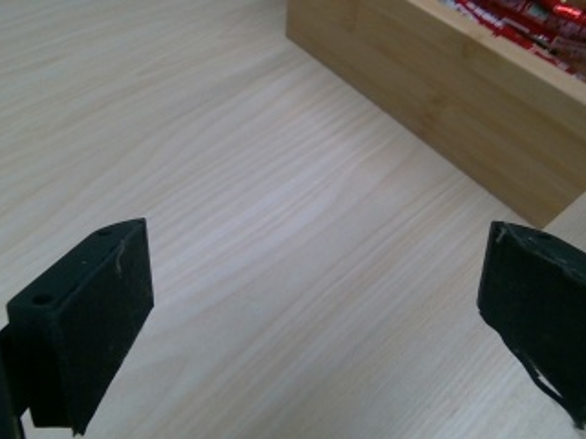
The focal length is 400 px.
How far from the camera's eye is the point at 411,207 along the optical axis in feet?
0.759

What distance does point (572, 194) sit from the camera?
20.2 cm

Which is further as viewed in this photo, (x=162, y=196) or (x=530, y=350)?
(x=162, y=196)

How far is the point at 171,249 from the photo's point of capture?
21.0 cm

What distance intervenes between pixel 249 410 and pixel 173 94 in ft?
0.692

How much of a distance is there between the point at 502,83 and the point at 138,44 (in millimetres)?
258

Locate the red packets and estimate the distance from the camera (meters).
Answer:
(559, 32), 0.209 meters

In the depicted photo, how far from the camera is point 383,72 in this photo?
0.257 m

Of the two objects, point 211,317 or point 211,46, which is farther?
point 211,46

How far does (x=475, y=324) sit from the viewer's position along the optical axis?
0.642 ft

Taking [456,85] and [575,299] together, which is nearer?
[575,299]

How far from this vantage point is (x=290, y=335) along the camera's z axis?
7.40 inches

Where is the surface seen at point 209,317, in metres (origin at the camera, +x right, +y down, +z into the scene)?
(-0.040, 0.047, 0.191)

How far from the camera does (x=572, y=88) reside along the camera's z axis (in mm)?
181

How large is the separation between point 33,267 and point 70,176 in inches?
2.39

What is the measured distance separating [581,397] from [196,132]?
23.5 cm

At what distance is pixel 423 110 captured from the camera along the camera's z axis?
0.248 m

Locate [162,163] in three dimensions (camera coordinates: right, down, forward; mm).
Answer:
(-81, -34, 241)
